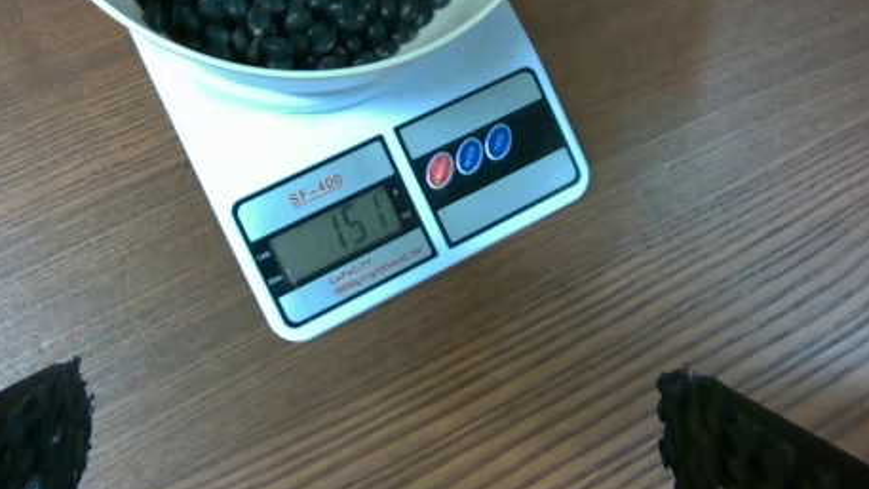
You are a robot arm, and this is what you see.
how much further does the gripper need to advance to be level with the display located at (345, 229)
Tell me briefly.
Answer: Around 0.149 metres forward.
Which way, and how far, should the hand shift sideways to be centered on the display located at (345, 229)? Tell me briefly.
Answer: Approximately 0.018 metres left.
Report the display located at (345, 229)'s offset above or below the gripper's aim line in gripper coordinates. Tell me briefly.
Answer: The gripper should go 0.056 metres down.
